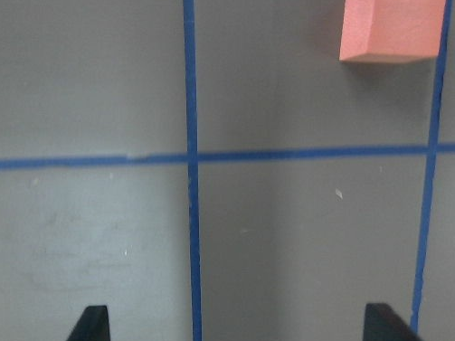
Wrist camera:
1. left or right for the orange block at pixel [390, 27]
Right, as far as I can tell.
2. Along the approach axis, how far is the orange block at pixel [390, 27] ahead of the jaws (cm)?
19.3 cm or so.
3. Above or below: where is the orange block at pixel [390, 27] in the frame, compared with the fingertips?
In the frame, the orange block at pixel [390, 27] is above the fingertips.
